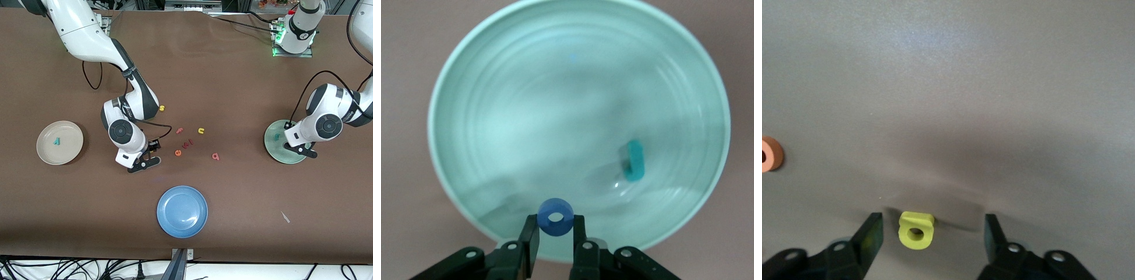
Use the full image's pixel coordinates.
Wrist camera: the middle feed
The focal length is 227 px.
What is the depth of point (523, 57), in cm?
14.1
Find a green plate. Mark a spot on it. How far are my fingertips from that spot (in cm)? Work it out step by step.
Where the fingertips would meet: pixel (555, 228), depth ≈ 16.4 cm
Green plate: pixel (497, 87), depth ≈ 15.1 cm
Forward = object depth - fingertip depth = 15.1 - 16.4 = -1.3 cm
Right of the fingertips ≈ -3.8 cm
Down from the fingertips ≈ -9.9 cm
Distance = √(forward² + right² + down²) = √((-1.3)² + (-3.8)² + (-9.9)²) = 10.7 cm
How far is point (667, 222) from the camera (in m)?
0.177
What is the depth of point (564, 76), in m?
0.148
